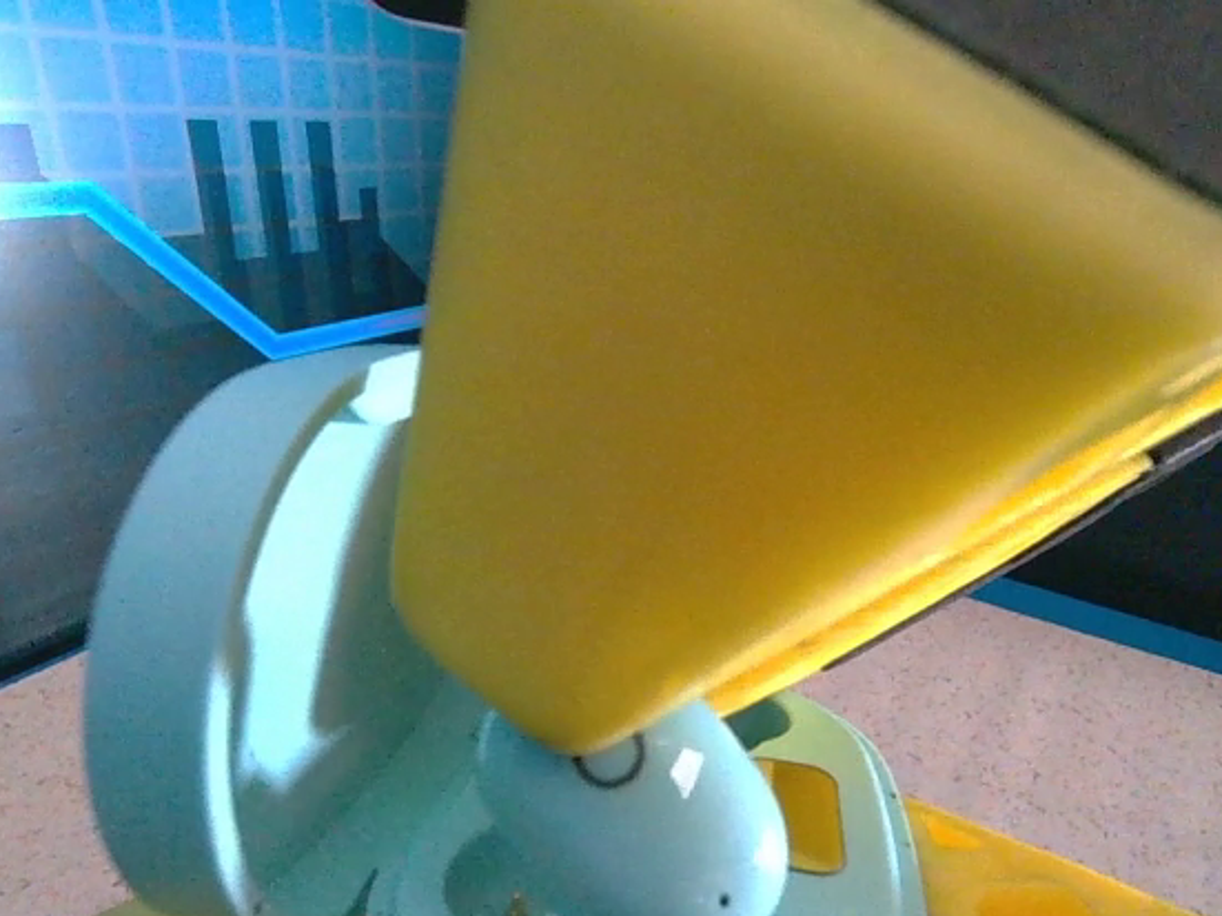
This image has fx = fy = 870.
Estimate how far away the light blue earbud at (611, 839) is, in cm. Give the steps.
True size ~ 1.5 cm
Endpoints: (537, 890), (743, 751)
Size in the image = sqrt((743 - 537)**2 + (890 - 751)**2) = 249 px
Distance = focal length * true size / size in the image = 870 * 1.5 / 249 = 5.2 cm
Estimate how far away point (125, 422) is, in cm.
53.6
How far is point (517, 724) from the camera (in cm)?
4.8
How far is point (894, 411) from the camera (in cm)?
3.2
